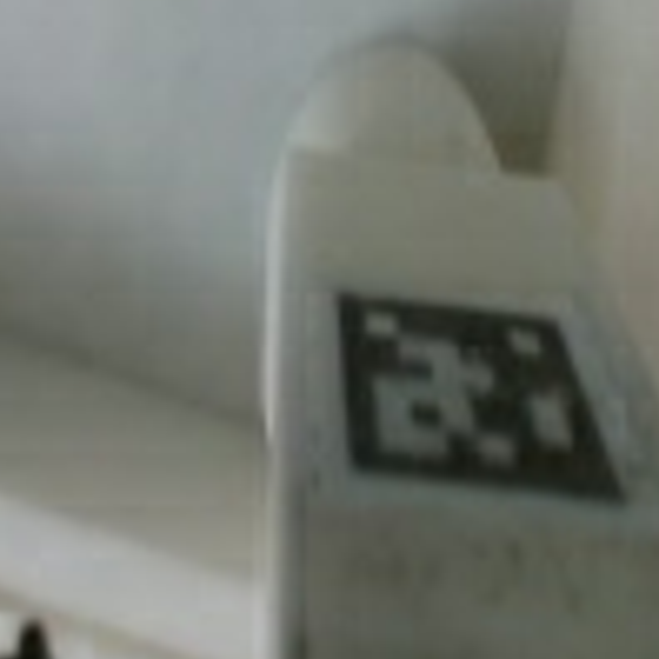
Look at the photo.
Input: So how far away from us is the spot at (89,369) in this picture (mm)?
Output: Approx. 142 mm.
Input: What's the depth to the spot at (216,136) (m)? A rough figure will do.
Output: Approx. 0.14 m.
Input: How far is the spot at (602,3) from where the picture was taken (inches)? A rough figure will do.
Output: Approx. 5 in.
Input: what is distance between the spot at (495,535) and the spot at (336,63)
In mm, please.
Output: Approx. 71 mm.
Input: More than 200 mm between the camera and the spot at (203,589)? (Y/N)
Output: N.
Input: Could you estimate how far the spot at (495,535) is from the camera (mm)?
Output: Approx. 71 mm.
